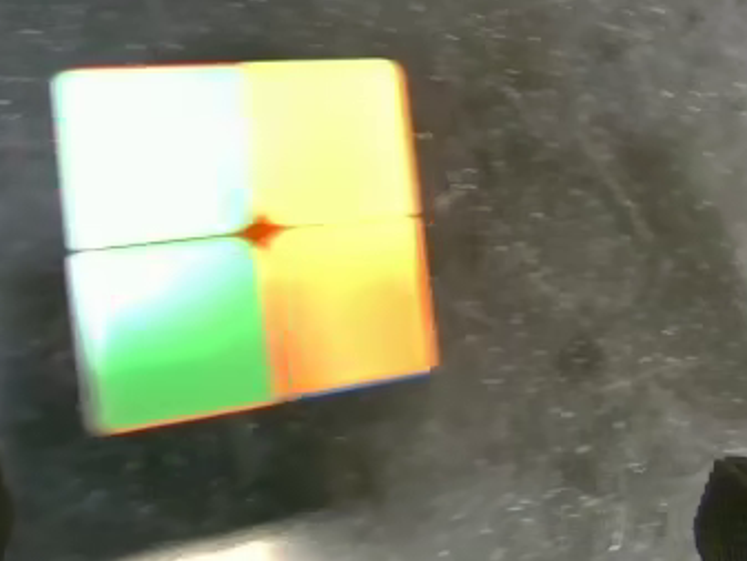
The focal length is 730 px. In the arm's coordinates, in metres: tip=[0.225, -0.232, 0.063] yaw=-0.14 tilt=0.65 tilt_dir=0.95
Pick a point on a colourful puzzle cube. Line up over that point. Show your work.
Colourful puzzle cube: at (249, 245)
Where the gripper would land: (271, 403)
Offset right in the image: about -0.015 m
Offset up in the image: about 0.029 m
Image right, in the arm's axes = (cos(yaw), sin(yaw)) = (cos(-0.14), sin(-0.14)) = (0.990, -0.140)
Image up, in the arm's axes = (-sin(yaw), cos(yaw)) = (0.140, 0.990)
Move = offset right * image right + offset up * image up = -0.015 * (0.990, -0.140) + 0.029 * (0.140, 0.990) = (-0.011, 0.031) m
Target = tip + move = (0.225, -0.232) + (-0.011, 0.031) = (0.214, -0.201) m
Length of the move = sqrt((-0.011)^2 + 0.031^2) = 0.033 m
Lined up before the move (within 0.02 m)? 0.033 >= 0.02, so no
